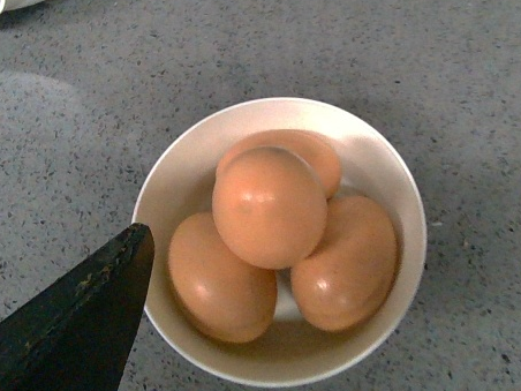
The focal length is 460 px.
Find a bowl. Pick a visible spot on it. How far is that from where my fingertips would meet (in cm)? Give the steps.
Where the fingertips would meet: pixel (330, 239), depth ≈ 10.0 cm
Bowl: pixel (295, 354), depth ≈ 17.2 cm
Forward = object depth − fingertip depth = 17.2 − 10.0 = 7.2 cm
Right of the fingertips ≈ -0.7 cm
Down from the fingertips ≈ 6.0 cm
Distance = √(forward² + right² + down²) = √(7.2² + (-0.7)² + 6.0²) = 9.4 cm
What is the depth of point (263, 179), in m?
0.151
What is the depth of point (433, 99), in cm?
26.0
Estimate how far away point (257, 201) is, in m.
0.151
